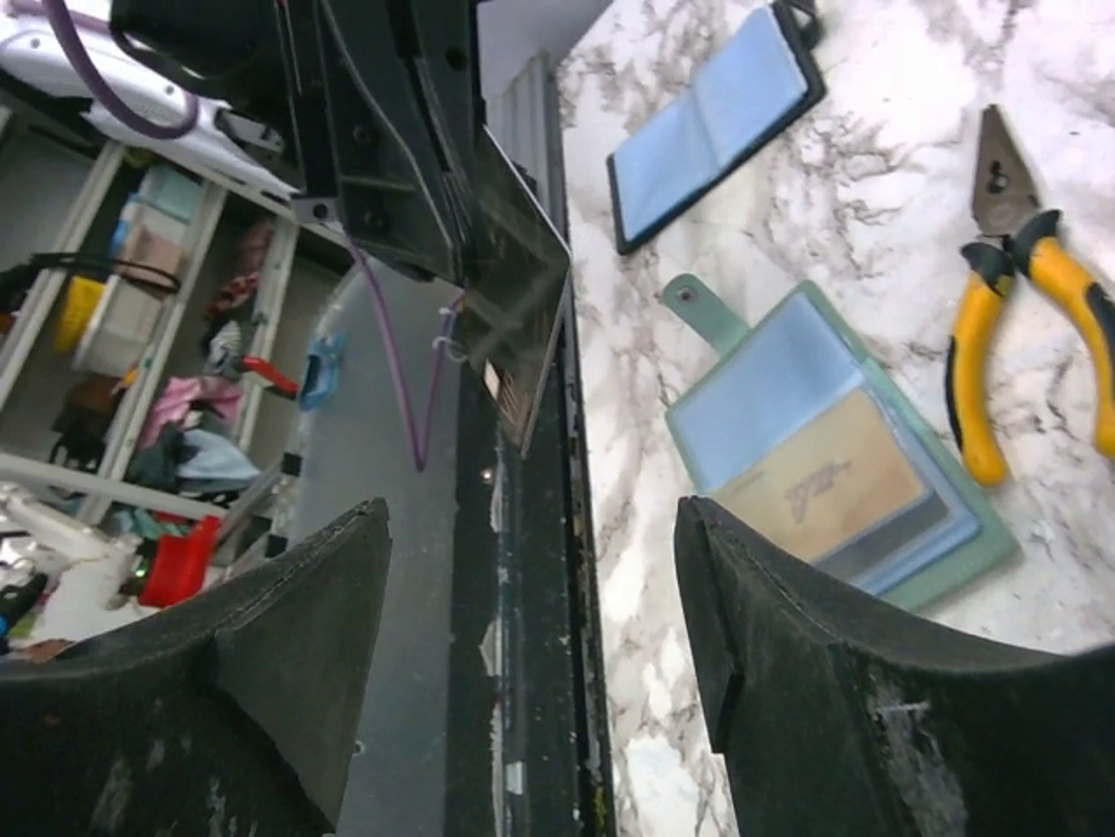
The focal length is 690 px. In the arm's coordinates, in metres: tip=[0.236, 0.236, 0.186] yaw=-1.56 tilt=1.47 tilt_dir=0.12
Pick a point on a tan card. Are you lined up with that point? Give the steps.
Tan card: at (838, 478)
Spot straight below the gripper: (906, 641)
Offset right in the image ~ -0.009 m
Offset up in the image ~ 0.069 m
Image right, in the arm's axes = (cos(yaw), sin(yaw)) = (cos(-1.56), sin(-1.56)) = (0.011, -1.000)
Image up, in the arm's axes = (-sin(yaw), cos(yaw)) = (1.000, 0.011)
Move = offset right * image right + offset up * image up = -0.009 * (0.011, -1.000) + 0.069 * (1.000, 0.011) = (0.069, 0.010) m
New position = tip + move = (0.236, 0.236) + (0.069, 0.010) = (0.305, 0.246) m
Distance to move = sqrt(0.069**2 + 0.010**2) = 0.070 m
Lined up (within 0.02 m)? 0.070 >= 0.02, so no
